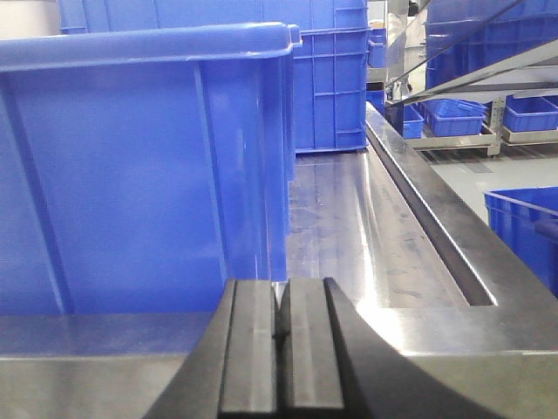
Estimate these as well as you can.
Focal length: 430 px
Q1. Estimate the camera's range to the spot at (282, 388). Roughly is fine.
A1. 0.08 m or so.

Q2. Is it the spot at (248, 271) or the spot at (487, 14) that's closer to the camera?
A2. The spot at (248, 271), by the look of it.

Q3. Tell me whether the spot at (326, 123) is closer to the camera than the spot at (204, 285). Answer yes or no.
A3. no

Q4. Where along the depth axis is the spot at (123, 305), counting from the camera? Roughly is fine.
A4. The spot at (123, 305) sits about 0.26 m away.

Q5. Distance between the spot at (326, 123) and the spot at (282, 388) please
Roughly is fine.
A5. My estimate is 0.57 m.

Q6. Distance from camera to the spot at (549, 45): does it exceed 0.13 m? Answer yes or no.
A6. yes

